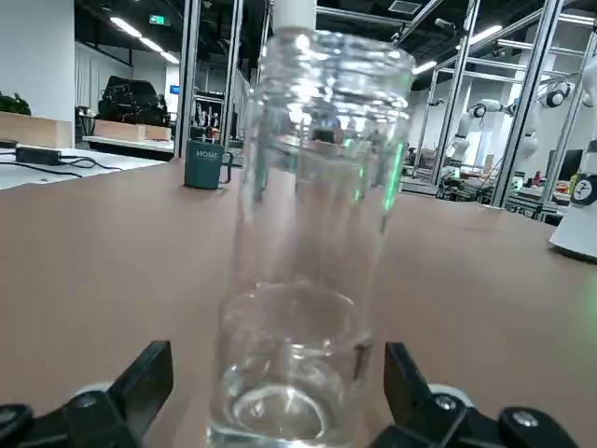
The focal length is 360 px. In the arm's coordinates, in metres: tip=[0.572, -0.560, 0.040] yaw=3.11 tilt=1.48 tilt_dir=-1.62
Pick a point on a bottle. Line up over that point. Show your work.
Bottle: pixel (296, 270)
Going straight down, the gripper lands at: (280, 346)
Error right in the picture ≈ 0.003 m
Error up in the picture ≈ 0.012 m
Picture right, in the arm's axes = (cos(yaw), sin(yaw)) = (cos(3.11), sin(3.11)) = (-1.000, 0.032)
Picture up, in the arm's axes = (-sin(yaw), cos(yaw)) = (-0.032, -1.000)
Move = error right × picture right + error up × picture up = 0.003 × (-1.000, 0.032) + 0.012 × (-0.032, -1.000) = (-0.003, -0.012) m
Goal = tip + move = (0.572, -0.560) + (-0.003, -0.012) = (0.569, -0.572) m
Distance to move = √((-0.003)² + (-0.012)²) = 0.012 m
Already lined up (within 0.02 m)? 0.012 < 0.02, so yes
